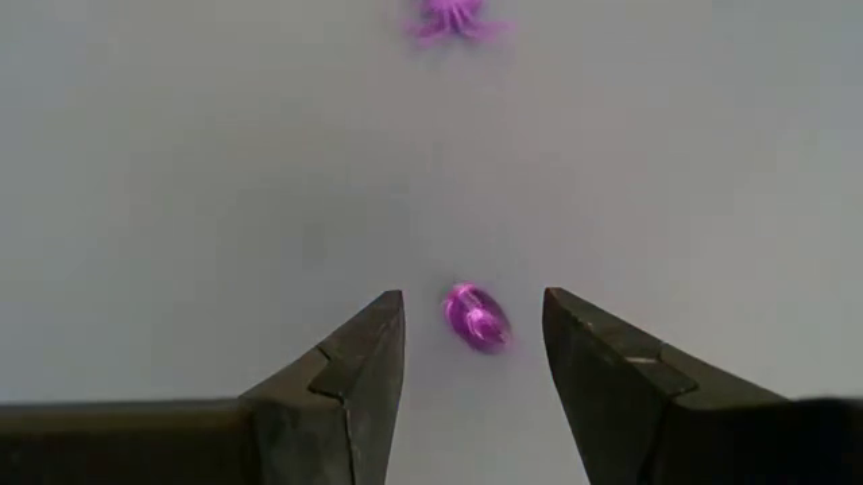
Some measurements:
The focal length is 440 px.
> What does the purple decoration at <475, 315> measure across (metres)? Digits only.
0.014
> Could you estimate how far the purple decoration at <475, 315> is from the camera (metres)? Digits only.
0.127
> What is the length of the purple decoration at <475, 315> at its widest or tallest, whichever is longer (metres)? Digits only.
0.024
